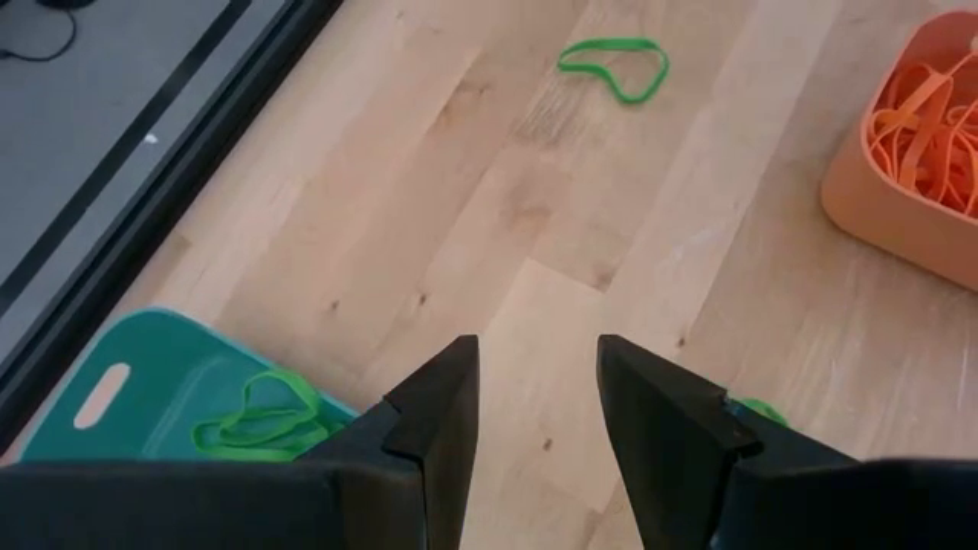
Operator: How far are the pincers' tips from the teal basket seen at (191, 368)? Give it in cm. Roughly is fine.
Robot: About 24 centimeters.
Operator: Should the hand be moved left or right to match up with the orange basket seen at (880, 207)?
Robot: Pretty sure it's right.
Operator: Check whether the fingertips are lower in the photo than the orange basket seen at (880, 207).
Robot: Yes.
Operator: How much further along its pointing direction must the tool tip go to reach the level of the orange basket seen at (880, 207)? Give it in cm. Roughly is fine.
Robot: 12 centimeters along the approach axis.
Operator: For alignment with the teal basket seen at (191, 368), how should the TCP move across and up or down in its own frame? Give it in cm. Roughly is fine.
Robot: Go 18 centimeters to the left and 8 centimeters down.
